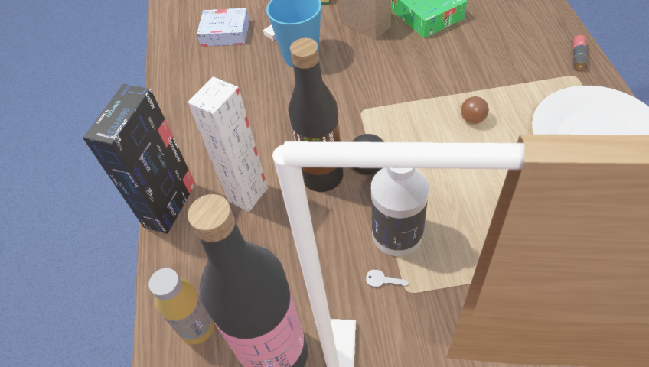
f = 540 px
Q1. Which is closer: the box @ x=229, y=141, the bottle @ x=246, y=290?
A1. bottle

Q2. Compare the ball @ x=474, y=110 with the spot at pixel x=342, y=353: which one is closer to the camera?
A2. spot at pixel x=342, y=353

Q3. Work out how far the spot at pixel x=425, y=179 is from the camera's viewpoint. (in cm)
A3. 61.7

